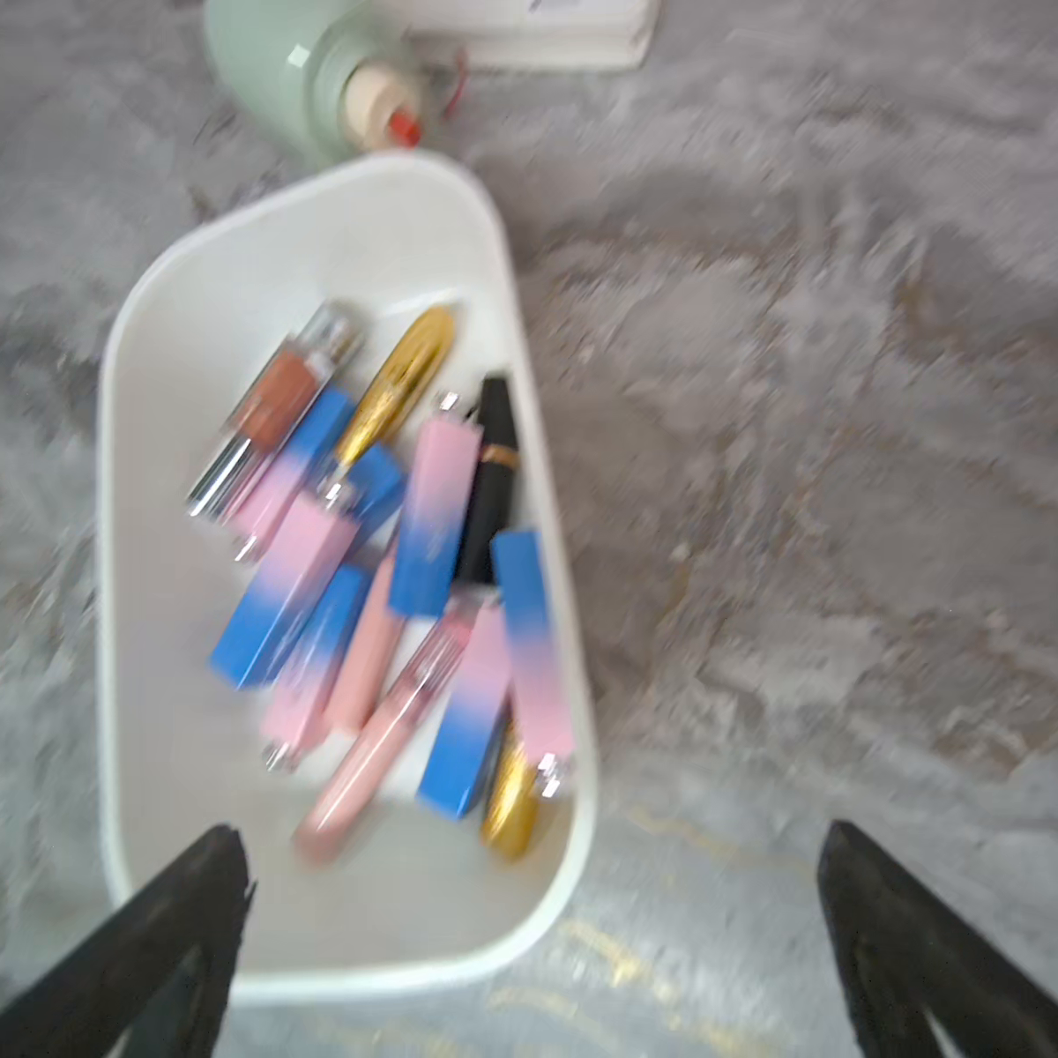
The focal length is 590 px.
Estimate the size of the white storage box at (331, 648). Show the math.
Physical size ≈ 25.3 cm
Opposite edges: (281, 191), (370, 995)
Apparent size = √((370 - 281)² + (995 - 191)²) = 809 px
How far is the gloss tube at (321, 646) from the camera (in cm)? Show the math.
Physical size ≈ 8.7 cm
Opposite edges: (281, 766), (349, 564)
Apparent size = √((349 - 281)² + (766 - 564)²) = 213 px
Distance from the camera = focal length · physical size / apparent size = 590 · 8.7 / 213 = 24.1 cm
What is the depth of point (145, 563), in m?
0.230
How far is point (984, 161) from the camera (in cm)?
22.1
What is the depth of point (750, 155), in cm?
24.6
